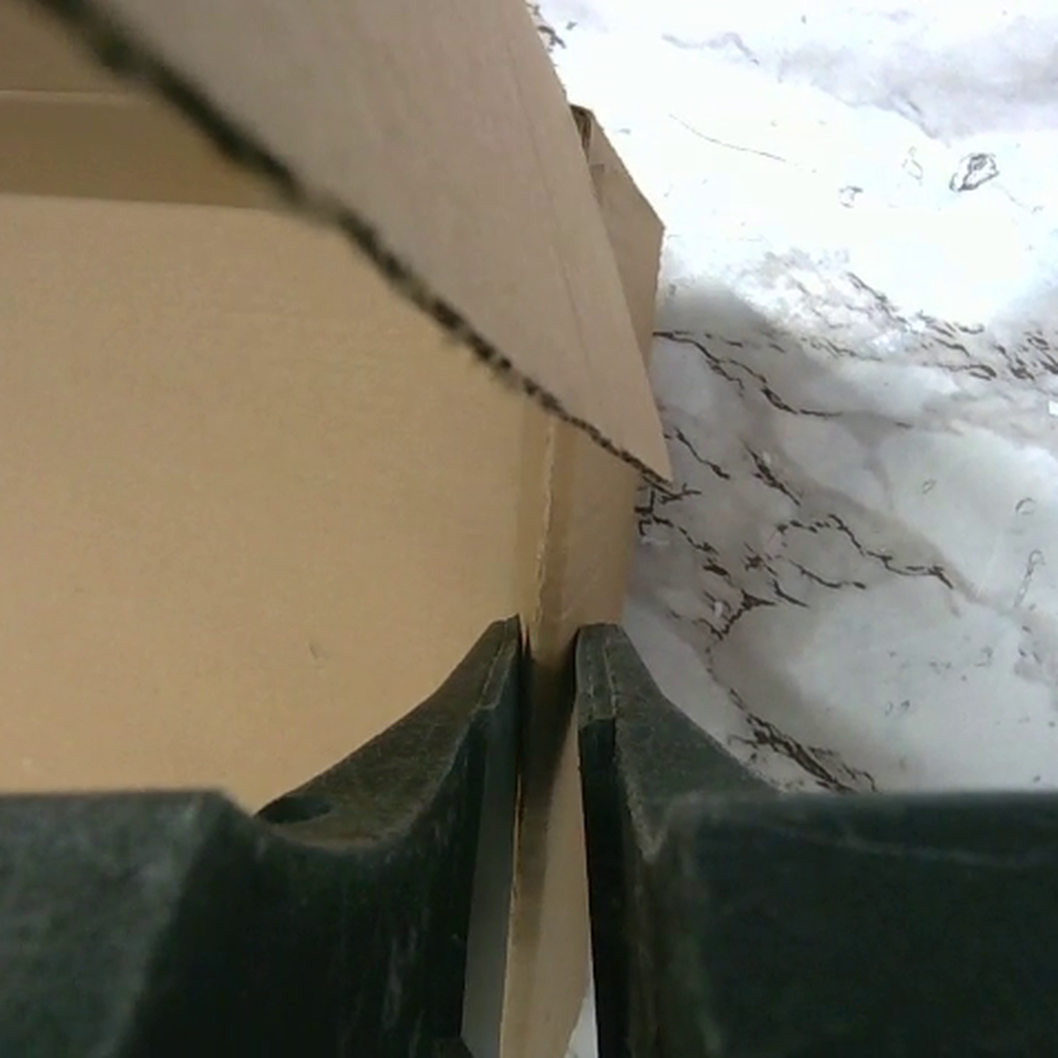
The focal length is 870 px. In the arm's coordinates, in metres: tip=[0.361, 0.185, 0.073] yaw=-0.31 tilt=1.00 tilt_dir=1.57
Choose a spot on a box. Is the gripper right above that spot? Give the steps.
Box: at (218, 494)
Spot straight below the gripper: (664, 620)
Gap right in the image ≈ -0.094 m
Gap up in the image ≈ 0.030 m
Image right, in the arm's axes = (cos(yaw), sin(yaw)) = (cos(-0.31), sin(-0.31)) = (0.952, -0.305)
Image up, in the arm's axes = (-sin(yaw), cos(yaw)) = (0.305, 0.952)
Move = gap right * image right + gap up * image up = -0.094 * (0.952, -0.305) + 0.030 * (0.305, 0.952) = (-0.080, 0.057) m
New position = tip + move = (0.361, 0.185) + (-0.080, 0.057) = (0.281, 0.242) m
Distance to move = sqrt((-0.080)^2 + 0.057^2) = 0.098 m
Lined up (within 0.02 m)? 0.098 >= 0.02, so no
